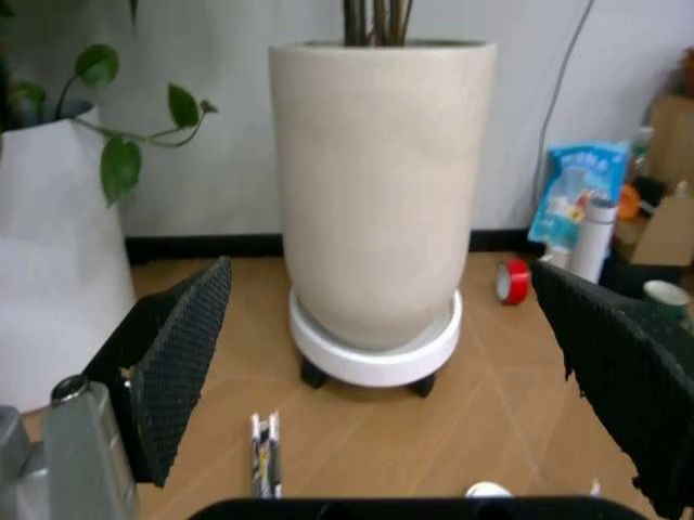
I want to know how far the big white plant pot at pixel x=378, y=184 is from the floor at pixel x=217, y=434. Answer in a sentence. The distance of the big white plant pot at pixel x=378, y=184 from the floor at pixel x=217, y=434 is about 477 mm.
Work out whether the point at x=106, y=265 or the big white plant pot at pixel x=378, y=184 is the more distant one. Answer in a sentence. Between the point at x=106, y=265 and the big white plant pot at pixel x=378, y=184, the more distant from the lens is the point at x=106, y=265.
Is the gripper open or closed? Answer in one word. Open
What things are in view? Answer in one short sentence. Two large pale plant pots, one on a wheeled white stand, a roll of red tape, a blue bag, a white bottle, a cardboard box and a thin patterned packet are in view.
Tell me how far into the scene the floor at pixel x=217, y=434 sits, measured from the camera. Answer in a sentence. The estimated depth of the floor at pixel x=217, y=434 from the camera is 685 mm.
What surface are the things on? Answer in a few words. A tan indoor floor
